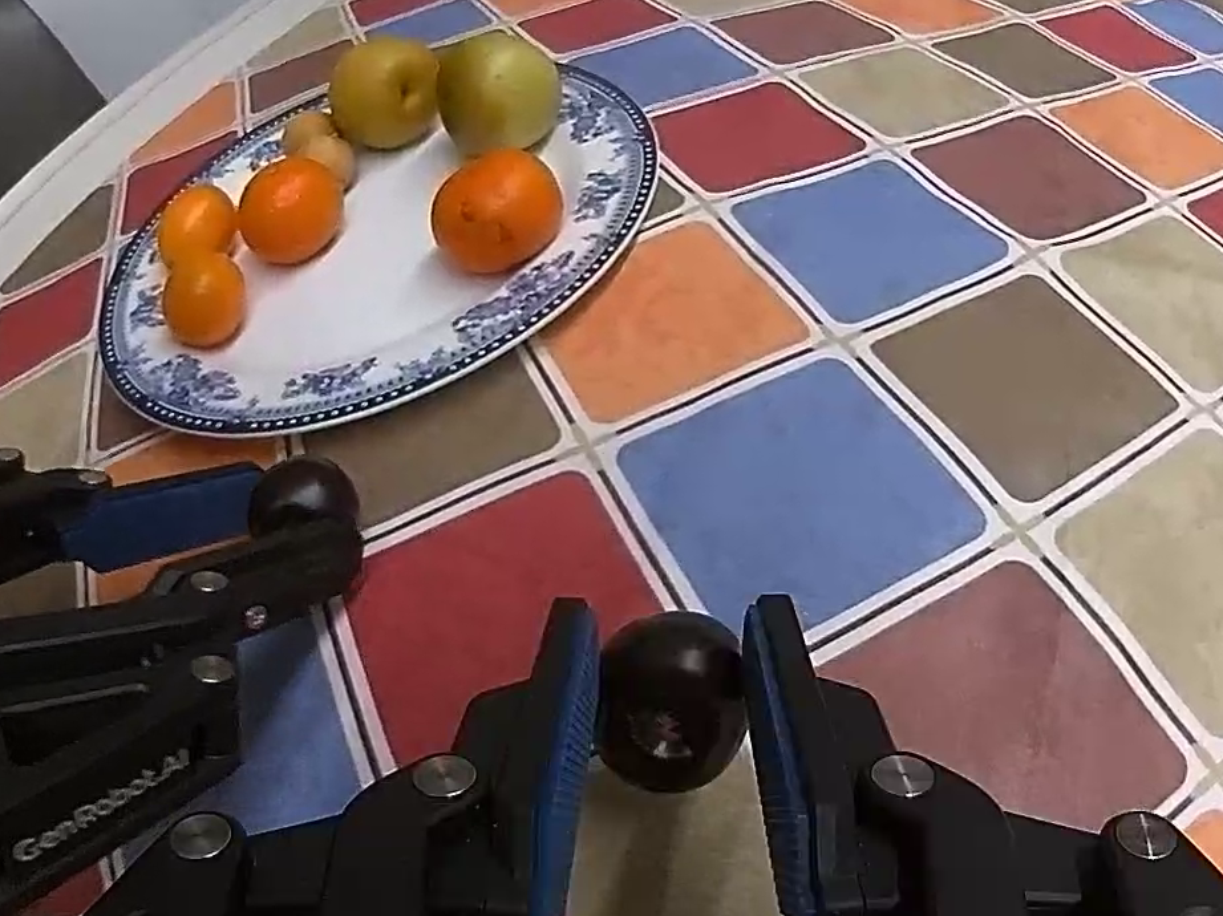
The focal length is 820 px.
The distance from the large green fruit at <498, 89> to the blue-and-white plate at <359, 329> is 10 cm.
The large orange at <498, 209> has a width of 4 cm.
